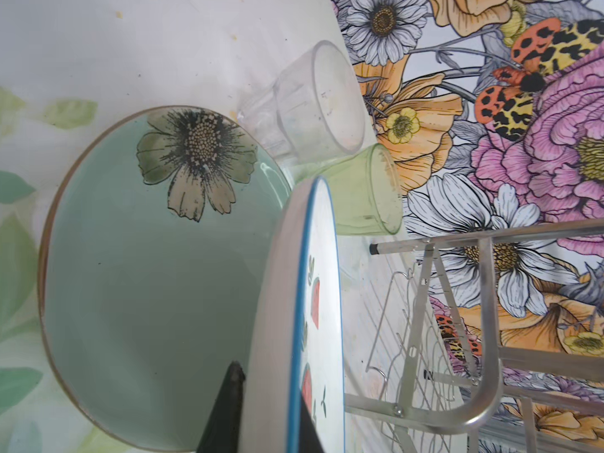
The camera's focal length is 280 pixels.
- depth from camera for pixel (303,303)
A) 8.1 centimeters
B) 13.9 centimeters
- A
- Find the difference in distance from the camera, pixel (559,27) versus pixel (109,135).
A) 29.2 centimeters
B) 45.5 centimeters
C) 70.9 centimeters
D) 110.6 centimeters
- A
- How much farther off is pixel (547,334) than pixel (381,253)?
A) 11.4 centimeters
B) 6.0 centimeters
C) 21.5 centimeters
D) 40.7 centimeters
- C
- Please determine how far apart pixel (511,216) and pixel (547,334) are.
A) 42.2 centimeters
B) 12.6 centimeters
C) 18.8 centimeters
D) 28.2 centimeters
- D
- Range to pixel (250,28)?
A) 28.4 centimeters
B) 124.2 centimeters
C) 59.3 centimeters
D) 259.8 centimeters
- A
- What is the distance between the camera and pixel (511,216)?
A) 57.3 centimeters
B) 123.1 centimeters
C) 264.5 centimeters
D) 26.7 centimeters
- A
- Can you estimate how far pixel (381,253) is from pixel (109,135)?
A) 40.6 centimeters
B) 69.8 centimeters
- A
